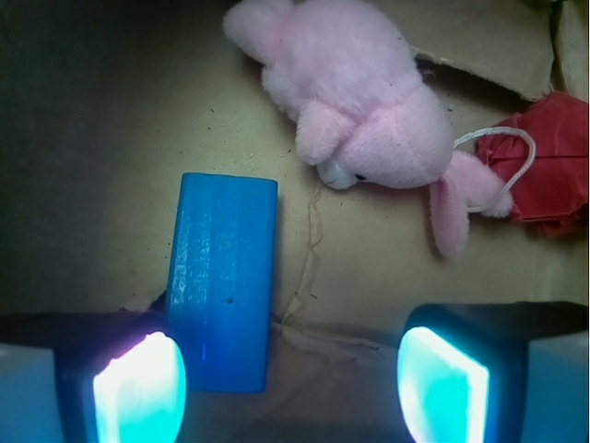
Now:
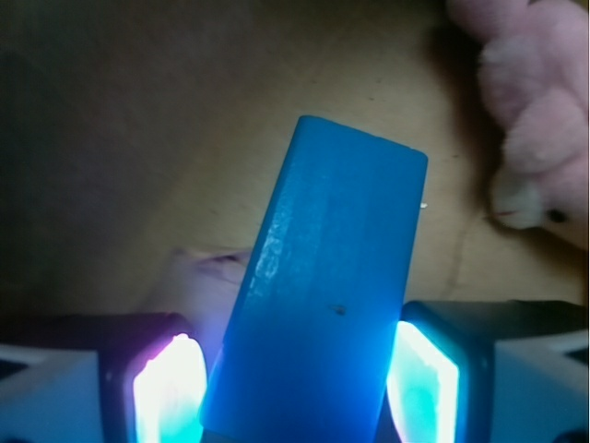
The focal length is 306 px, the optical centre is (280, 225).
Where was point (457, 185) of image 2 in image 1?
[295, 171]
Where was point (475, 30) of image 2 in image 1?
[256, 56]
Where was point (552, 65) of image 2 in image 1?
[301, 84]
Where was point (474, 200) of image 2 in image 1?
[310, 177]
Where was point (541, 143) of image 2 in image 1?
[312, 146]
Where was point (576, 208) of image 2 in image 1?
[363, 172]
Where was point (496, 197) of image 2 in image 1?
[320, 173]
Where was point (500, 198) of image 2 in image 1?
[322, 174]
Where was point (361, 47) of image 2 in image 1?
[190, 87]
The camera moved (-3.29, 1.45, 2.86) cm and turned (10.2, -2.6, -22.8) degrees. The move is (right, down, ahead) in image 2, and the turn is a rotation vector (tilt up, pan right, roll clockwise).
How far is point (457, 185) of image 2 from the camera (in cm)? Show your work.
Match in image 1: (295, 171)
Lens distortion: small
Corrected for the turn = (295, 171) rotated by (-10.2, 2.6, 22.8) degrees = (317, 237)
Shift in x = 317 - 457 = -140 px
Pixels from centre = 317 - 280 = 37 px
Depth = (focal length * move right - pixels from centre * move ahead) / shift = (306 * (-3.29) - 37 * 2.86) / (-140) = (-1006.74 - 105.82) / (-140) = -1112.56 / (-140) = 7.9 cm
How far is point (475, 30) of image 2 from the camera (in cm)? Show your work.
Match in image 1: (256, 56)
Lens distortion: too large to triangulate
Estimated depth ~ 6.7 cm
